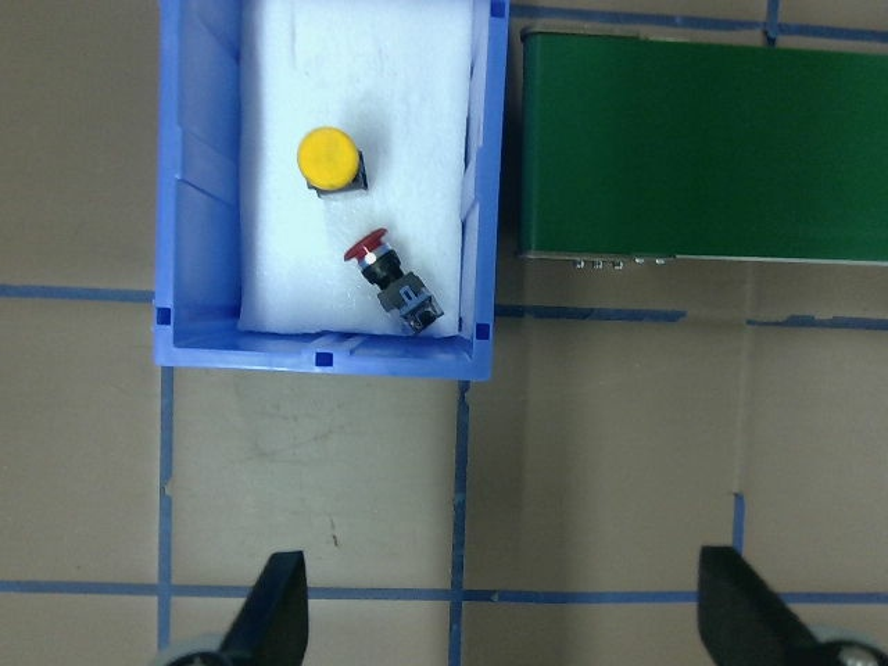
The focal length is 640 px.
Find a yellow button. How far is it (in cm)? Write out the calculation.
Position in the image: (328, 158)
Endpoints: (328, 126), (328, 189)
Apparent span = 189 − 126 = 63 px
True span ≈ 3.9 cm
Distance from the camera = focal length × true span / apparent span = 640 × 3.9 / 63 = 39.6 cm
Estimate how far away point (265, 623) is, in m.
0.12
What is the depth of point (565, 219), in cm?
45.6
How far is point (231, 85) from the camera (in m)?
0.46
